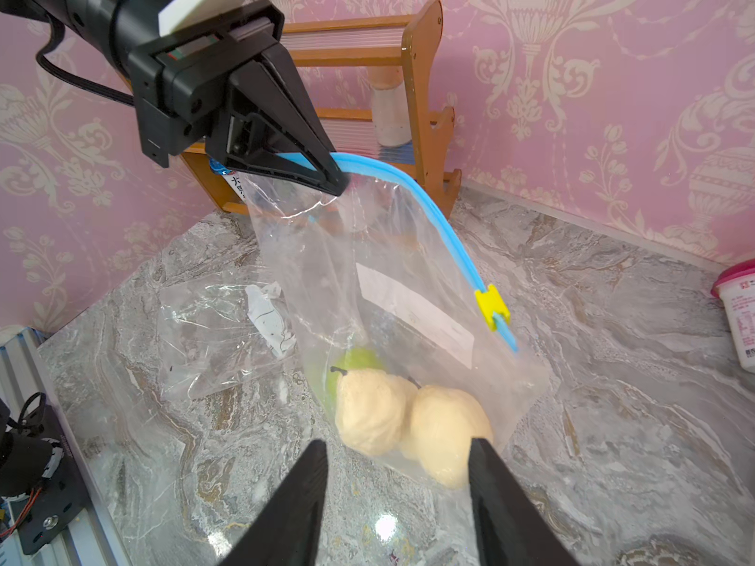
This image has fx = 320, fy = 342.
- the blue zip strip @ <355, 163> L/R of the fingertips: left
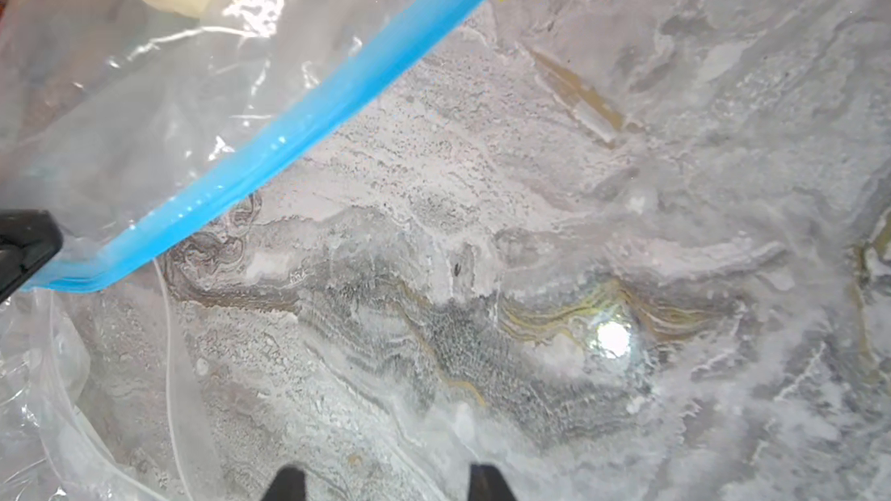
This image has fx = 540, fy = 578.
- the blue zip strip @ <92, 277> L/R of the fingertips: left
